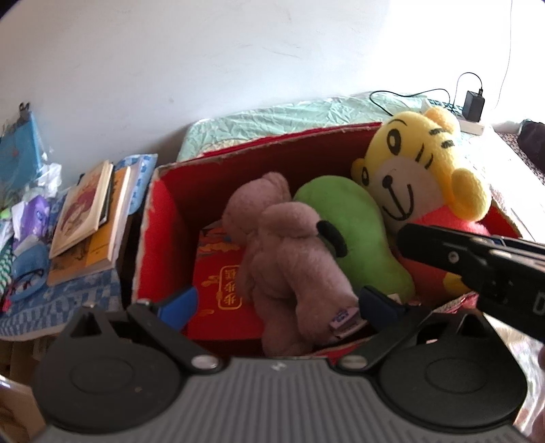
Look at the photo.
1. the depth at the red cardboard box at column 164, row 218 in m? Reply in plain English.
Roughly 0.216 m.
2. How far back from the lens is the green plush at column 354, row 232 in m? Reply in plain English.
Its depth is about 0.176 m.
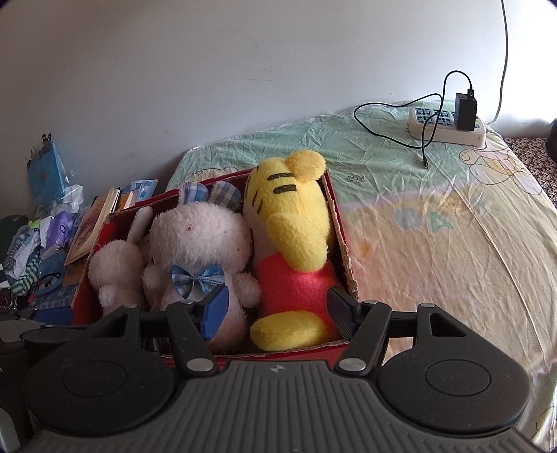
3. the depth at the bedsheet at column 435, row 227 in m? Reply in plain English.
Roughly 0.307 m.
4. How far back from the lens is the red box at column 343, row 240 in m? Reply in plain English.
Its depth is about 0.184 m.
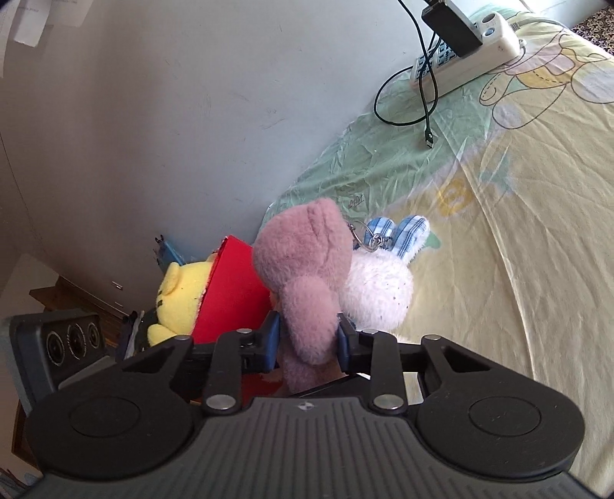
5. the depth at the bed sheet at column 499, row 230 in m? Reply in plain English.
Roughly 0.167 m.
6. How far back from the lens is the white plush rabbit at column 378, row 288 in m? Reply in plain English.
Its depth is about 0.180 m.
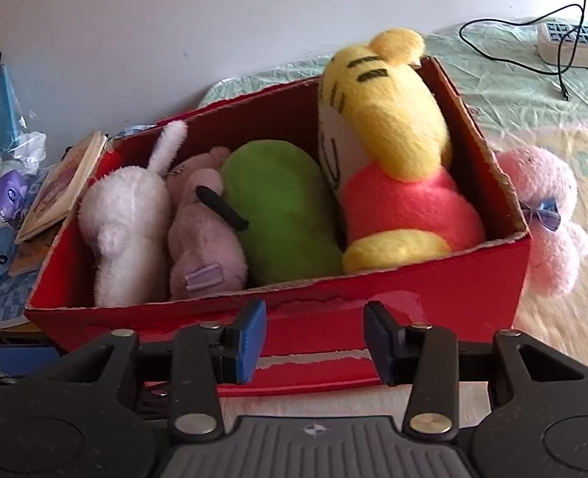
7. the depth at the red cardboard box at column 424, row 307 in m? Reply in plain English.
Roughly 0.176 m.
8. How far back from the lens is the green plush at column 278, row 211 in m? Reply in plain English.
Its depth is about 0.238 m.
